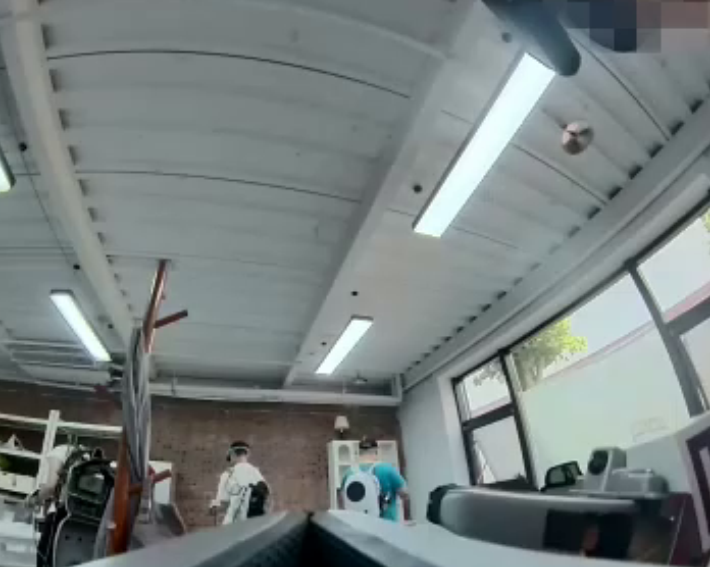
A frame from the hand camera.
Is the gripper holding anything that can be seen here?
Nothing that can be seen
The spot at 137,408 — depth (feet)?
1.6 ft.
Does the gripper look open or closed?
Can't tell from this view
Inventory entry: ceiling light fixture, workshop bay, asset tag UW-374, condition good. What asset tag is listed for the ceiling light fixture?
The ceiling light fixture's asset tag is UW-374.
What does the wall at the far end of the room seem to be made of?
Brick
